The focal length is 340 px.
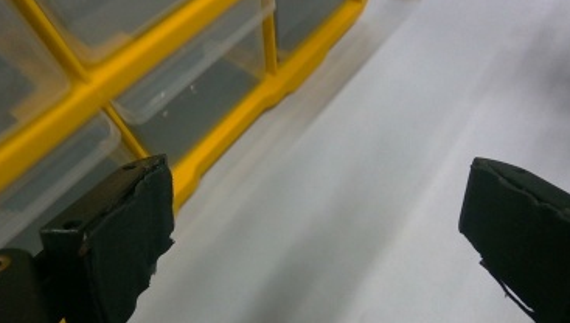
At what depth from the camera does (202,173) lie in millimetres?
243

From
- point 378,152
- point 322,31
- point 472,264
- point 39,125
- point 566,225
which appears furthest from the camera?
point 322,31

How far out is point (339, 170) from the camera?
0.253m

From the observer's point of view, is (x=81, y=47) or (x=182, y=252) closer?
(x=81, y=47)

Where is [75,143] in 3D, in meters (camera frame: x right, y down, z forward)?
(-0.091, -0.008, 0.146)

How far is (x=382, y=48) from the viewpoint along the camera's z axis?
12.47 inches

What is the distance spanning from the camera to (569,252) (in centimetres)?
6.2

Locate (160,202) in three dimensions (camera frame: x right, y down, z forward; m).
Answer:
(-0.032, 0.011, 0.086)

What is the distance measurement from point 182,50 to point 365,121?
15.9 centimetres

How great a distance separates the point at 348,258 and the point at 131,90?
0.531ft

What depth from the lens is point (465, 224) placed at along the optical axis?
9.0 cm

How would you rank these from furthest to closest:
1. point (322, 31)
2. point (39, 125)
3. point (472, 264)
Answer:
1. point (322, 31)
2. point (472, 264)
3. point (39, 125)

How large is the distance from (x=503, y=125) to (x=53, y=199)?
30.9 centimetres

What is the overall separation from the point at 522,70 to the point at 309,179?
0.224 meters

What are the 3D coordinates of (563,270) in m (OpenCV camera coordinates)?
(0.052, 0.021, 0.063)

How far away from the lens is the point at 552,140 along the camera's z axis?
10.36 inches

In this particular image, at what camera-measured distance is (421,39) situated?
1.060ft

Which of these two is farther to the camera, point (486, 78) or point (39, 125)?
point (486, 78)

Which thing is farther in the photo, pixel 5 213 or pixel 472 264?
pixel 472 264

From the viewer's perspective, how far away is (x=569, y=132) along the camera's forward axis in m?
0.266

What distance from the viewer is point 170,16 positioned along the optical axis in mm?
162

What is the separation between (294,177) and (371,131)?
0.247 feet

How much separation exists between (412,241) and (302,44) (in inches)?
7.00
